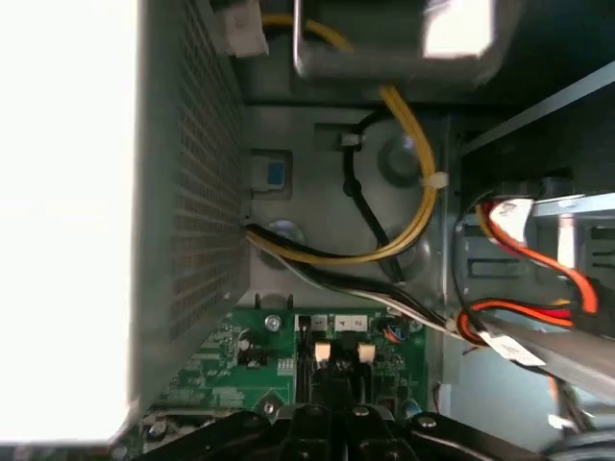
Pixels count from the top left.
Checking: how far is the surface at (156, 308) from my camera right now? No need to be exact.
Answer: It's about 6 centimetres away.
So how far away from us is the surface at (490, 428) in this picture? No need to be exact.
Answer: The depth is 21 centimetres.
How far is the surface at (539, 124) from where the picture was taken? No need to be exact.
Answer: It's about 14 centimetres away.
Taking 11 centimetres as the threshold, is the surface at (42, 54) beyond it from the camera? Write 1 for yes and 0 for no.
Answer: 0
